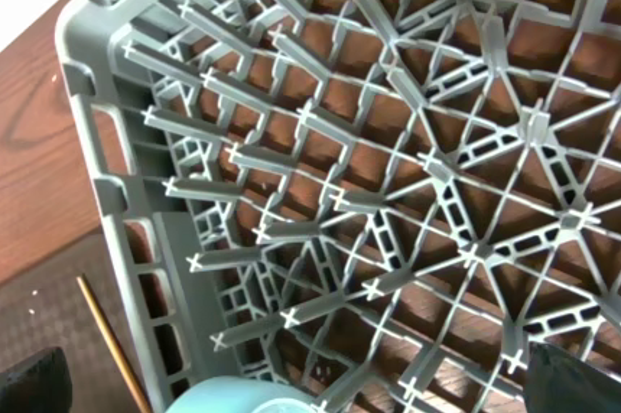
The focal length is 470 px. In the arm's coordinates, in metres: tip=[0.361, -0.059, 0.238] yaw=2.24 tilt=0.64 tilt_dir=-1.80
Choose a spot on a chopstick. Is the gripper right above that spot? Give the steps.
Chopstick: pixel (111, 341)
Where the gripper would land: (452, 286)
Gap right in the picture: about -0.304 m
Gap up in the picture: about -0.065 m
Picture right, in the arm's axes = (cos(yaw), sin(yaw)) = (cos(2.24), sin(2.24)) = (-0.620, 0.784)
Picture up, in the arm's axes = (-sin(yaw), cos(yaw)) = (-0.784, -0.620)
Move = gap right * picture right + gap up * picture up = -0.304 * (-0.620, 0.784) + (-0.065) * (-0.784, -0.620) = (0.239, -0.198) m
Goal = tip + move = (0.361, -0.059) + (0.239, -0.198) = (0.600, -0.257) m
Length of the move = sqrt(0.239^2 + (-0.198)^2) = 0.310 m
Lined up (within 0.02 m)? 0.310 >= 0.02, so no
